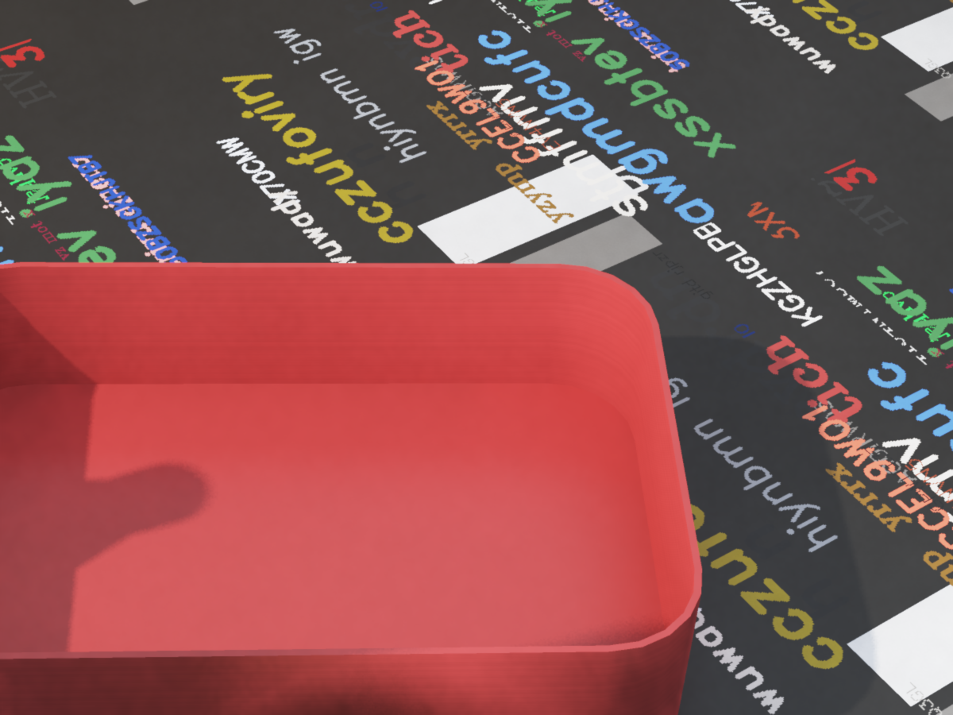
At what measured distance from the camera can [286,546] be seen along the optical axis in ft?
2.846

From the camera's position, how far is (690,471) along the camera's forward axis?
91.5 centimetres

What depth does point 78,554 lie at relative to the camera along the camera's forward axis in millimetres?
859

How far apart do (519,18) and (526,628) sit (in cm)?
41.8

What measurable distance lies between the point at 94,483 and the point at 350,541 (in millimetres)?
109

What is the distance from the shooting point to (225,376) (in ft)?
3.051

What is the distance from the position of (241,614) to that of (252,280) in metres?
0.141

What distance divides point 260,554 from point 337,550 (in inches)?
1.19

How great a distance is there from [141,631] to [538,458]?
184mm

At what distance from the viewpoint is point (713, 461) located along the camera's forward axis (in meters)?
0.919

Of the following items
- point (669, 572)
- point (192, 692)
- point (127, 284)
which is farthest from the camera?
point (127, 284)

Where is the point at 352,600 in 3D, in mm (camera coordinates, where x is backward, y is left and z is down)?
(-849, 49, 95)

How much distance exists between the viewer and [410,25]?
1140 mm

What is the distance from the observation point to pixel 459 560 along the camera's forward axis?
2.846 ft

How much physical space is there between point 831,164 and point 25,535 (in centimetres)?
44.3

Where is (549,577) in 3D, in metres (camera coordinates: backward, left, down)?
(-0.863, -0.029, 0.087)

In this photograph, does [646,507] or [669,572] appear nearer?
[669,572]

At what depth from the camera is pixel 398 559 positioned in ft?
2.841

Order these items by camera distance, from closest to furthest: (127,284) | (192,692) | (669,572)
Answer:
(192,692) → (669,572) → (127,284)

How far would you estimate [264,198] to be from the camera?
1.030 m

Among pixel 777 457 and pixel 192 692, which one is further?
pixel 777 457

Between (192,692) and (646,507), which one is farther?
(646,507)

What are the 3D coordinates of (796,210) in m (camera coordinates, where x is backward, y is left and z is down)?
(-1.046, -0.154, -0.071)
